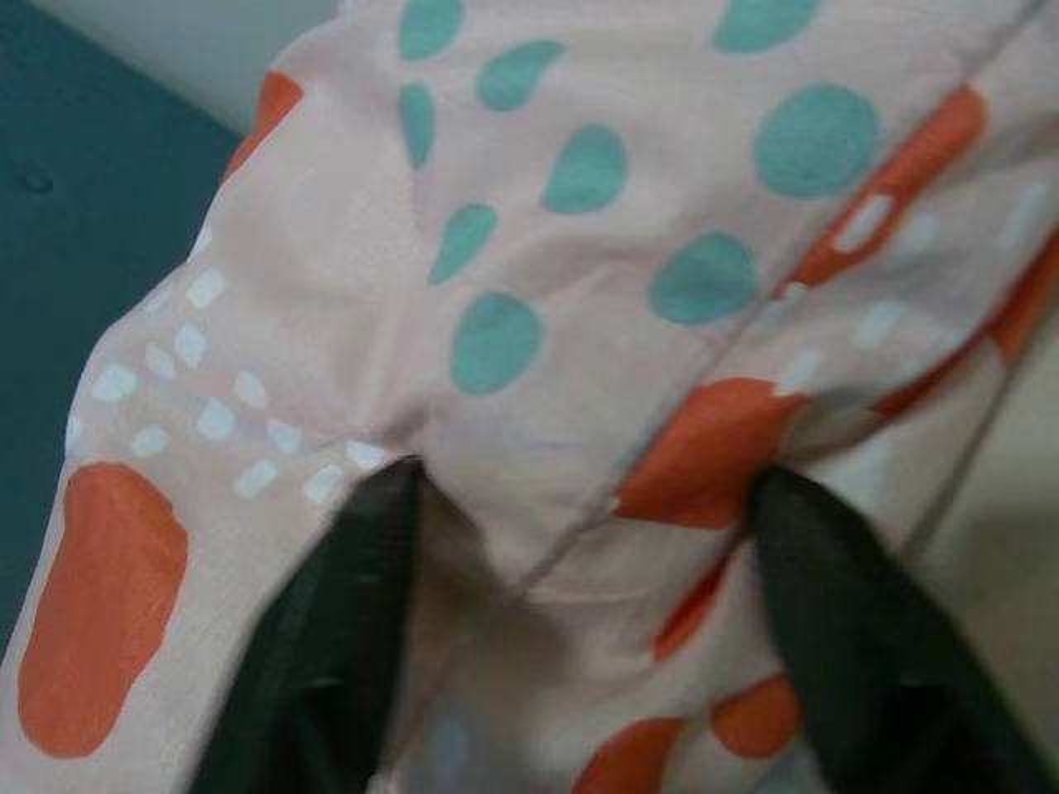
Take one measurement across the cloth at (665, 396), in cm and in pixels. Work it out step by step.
Actual size ≈ 16.7 cm
Endpoints: (78, 396), (996, 396)
Size in pixels = 996 − 78 = 918 px
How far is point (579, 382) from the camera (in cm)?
9.0
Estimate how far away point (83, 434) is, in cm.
13.4
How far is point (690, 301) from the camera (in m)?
0.088
